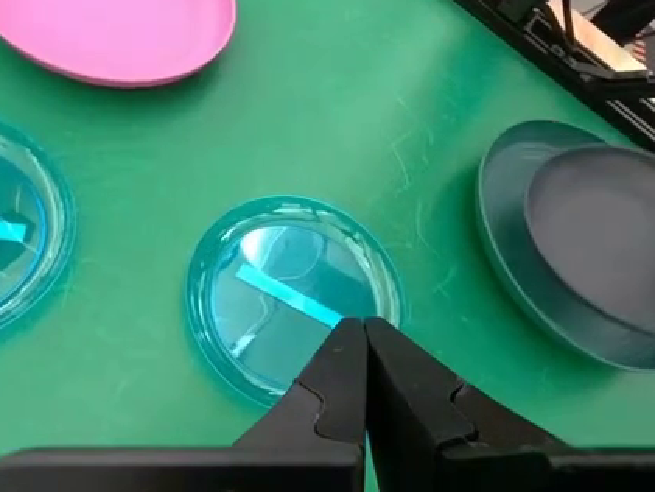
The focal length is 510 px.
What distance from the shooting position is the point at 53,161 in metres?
0.329

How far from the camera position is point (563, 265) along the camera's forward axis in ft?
1.419

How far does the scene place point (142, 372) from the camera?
0.296 metres

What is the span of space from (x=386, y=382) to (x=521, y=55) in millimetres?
626

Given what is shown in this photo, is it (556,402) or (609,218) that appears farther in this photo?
(609,218)

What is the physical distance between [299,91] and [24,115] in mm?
217

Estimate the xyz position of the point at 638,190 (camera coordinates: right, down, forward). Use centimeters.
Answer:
(29.9, -5.3, 49.4)

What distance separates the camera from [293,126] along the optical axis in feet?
1.391

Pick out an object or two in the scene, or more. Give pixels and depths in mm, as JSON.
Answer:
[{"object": "large dark plate", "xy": [511, 270], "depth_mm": 415}, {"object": "cyan plate", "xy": [293, 291], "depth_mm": 358}]

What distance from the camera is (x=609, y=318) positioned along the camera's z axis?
0.407m

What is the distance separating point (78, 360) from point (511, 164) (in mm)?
406

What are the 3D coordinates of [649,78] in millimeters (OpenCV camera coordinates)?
(375, -195, 601)

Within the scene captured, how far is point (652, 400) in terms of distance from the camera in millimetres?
443

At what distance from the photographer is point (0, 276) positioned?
28.7cm

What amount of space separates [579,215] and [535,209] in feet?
0.166

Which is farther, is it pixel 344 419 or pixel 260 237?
pixel 260 237

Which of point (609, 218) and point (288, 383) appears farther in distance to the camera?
point (609, 218)

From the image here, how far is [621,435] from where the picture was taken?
0.414 m
